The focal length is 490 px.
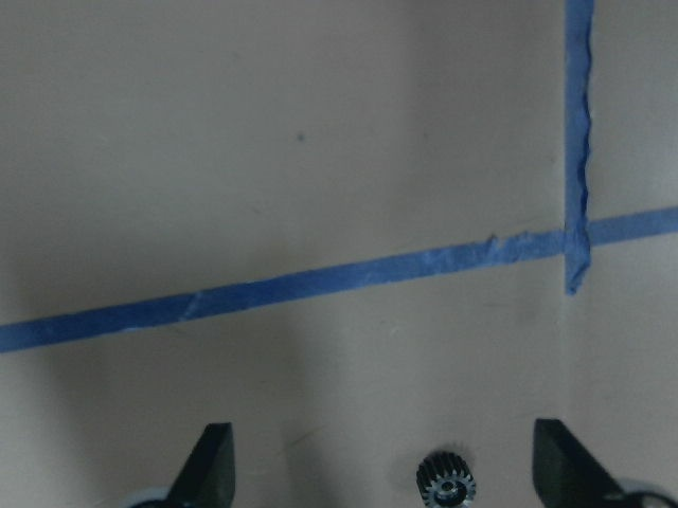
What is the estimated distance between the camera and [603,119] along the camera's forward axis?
0.167m

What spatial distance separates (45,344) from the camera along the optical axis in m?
0.168

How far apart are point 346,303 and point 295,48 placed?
0.282ft

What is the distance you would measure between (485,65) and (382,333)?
9.8 centimetres

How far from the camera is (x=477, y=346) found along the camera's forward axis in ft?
0.612

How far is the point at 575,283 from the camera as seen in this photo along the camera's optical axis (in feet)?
0.602

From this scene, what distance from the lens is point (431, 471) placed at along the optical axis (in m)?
0.194

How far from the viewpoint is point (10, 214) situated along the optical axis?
15.5 centimetres

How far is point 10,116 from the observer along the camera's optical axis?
0.482 feet

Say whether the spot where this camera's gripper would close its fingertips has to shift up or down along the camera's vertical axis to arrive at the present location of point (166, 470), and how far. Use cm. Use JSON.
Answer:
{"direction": "down", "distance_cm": 2.4}

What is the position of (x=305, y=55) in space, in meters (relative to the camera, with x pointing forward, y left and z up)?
(0.151, 0.011, 0.062)

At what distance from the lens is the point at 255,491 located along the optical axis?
0.636 ft

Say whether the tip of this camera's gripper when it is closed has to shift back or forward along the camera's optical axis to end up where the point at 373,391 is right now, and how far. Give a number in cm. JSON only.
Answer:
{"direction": "forward", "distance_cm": 2.7}

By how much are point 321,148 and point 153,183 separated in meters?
0.055

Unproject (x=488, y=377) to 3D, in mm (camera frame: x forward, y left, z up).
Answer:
(191, -57, -47)

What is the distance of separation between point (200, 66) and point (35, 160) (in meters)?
0.059

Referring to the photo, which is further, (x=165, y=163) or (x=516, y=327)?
(x=516, y=327)

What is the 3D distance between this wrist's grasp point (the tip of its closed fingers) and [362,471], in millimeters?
47

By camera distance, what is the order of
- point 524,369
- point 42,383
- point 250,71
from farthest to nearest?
point 524,369 > point 42,383 > point 250,71

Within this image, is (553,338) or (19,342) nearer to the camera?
(19,342)

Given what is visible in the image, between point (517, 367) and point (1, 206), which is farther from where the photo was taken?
point (517, 367)

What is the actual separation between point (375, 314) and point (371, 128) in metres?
0.066

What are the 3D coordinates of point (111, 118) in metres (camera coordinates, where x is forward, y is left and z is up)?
(0.150, 0.070, 0.042)

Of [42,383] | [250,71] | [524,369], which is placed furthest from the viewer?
[524,369]

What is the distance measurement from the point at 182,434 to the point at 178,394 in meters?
0.017

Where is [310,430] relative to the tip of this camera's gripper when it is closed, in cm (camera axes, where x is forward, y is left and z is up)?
(2.8, 2.4, -1.0)

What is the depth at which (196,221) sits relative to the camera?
0.162m
